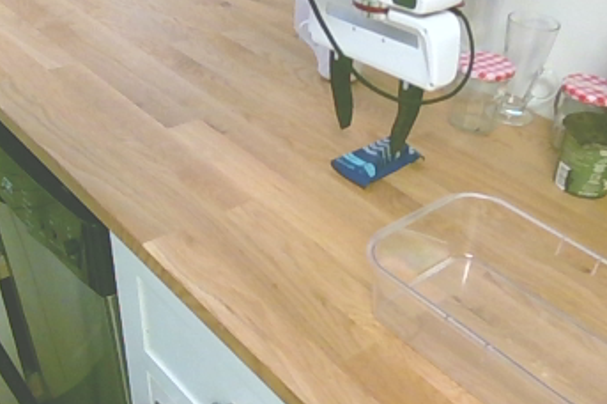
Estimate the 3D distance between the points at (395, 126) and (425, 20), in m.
0.137
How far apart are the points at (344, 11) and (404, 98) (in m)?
0.119
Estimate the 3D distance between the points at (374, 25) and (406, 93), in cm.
7.9
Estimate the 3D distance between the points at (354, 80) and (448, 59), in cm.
15.7
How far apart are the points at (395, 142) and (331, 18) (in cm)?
15.8
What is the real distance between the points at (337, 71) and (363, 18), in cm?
8.6
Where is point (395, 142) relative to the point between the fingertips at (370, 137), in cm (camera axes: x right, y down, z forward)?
2.7, 1.3, -4.4
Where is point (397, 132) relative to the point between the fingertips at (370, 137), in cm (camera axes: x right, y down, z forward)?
2.8, 0.2, -5.3
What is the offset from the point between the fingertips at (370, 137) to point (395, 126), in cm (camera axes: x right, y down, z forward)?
2.6, -0.3, -5.4
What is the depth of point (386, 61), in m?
0.745
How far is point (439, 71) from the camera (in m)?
0.703
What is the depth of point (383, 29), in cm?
73.5
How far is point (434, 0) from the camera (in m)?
0.668
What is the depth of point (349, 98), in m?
0.838
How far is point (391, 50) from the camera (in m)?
0.734
